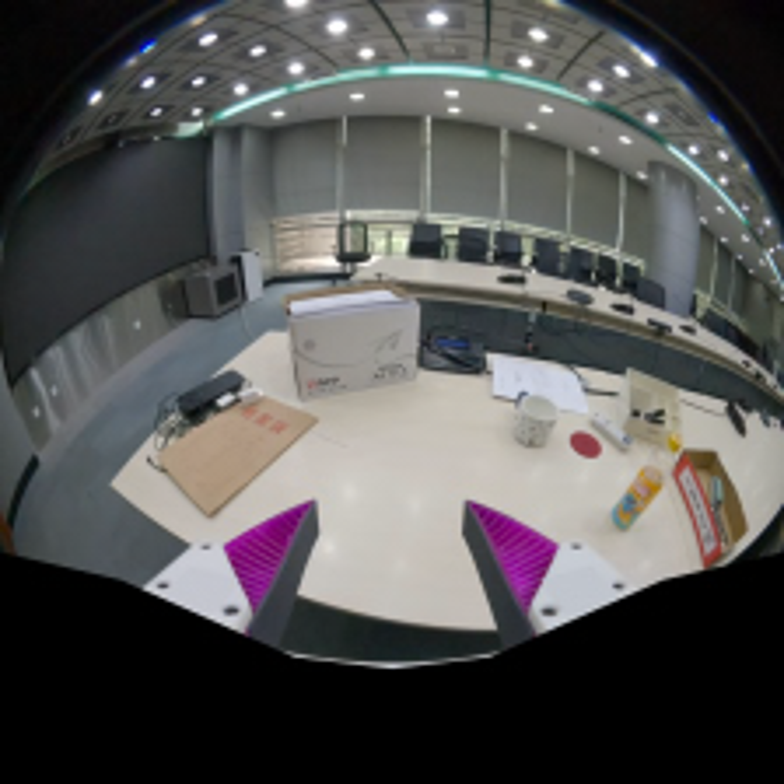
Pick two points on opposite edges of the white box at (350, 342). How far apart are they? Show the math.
True size: about 31.9 cm
Opposite edges: (290, 350), (419, 335)
Size in pixels = sqrt((419 - 290)^2 + (350 - 335)^2) = 130 px
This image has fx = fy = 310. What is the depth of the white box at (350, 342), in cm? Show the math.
Depth = focal length * true size / size in pixels = 310 * 31.9 / 130 = 76.1 cm
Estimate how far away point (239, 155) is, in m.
2.99
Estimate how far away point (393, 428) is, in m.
0.68
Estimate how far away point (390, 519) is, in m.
0.48
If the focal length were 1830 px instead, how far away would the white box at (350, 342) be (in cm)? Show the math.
Depth = focal length * true size / size in pixels = 1830 * 31.9 / 130 = 449.1 cm
